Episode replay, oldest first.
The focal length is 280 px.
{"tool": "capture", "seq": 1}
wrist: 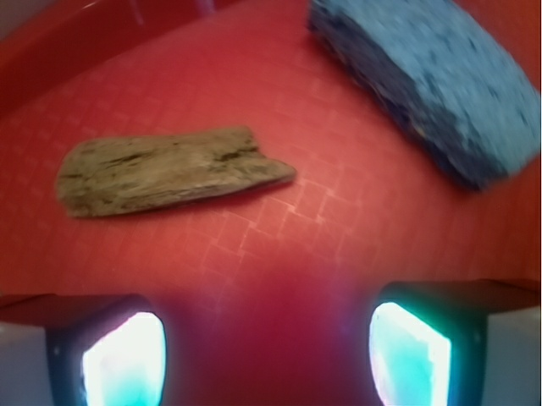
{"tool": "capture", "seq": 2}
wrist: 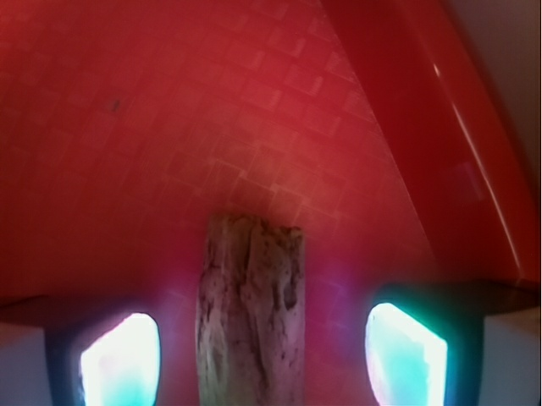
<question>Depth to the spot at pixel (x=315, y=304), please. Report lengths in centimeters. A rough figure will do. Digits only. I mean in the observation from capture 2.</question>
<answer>8</answer>
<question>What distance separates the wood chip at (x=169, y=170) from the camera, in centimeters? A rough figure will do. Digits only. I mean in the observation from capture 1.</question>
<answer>8</answer>
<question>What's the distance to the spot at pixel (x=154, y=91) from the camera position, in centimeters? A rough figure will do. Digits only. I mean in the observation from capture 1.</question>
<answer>9</answer>
